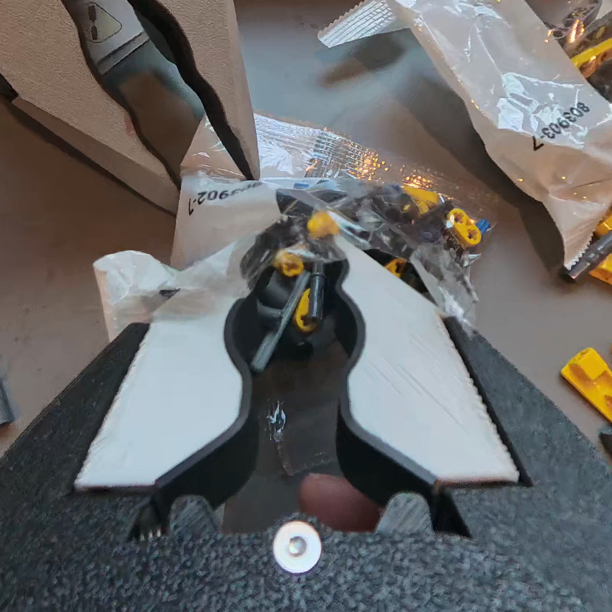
If you stretched a string from point [164, 353] straight to point [15, 338], how long would it be?
9.1 cm
Point [324, 53] — depth?
18.0 cm
Which is the closer of the two, point [130, 534] or point [316, 315]?
point [130, 534]
Judging by depth only, is point [235, 95] nearer to the viewer than point [164, 353]? Yes or no?
no
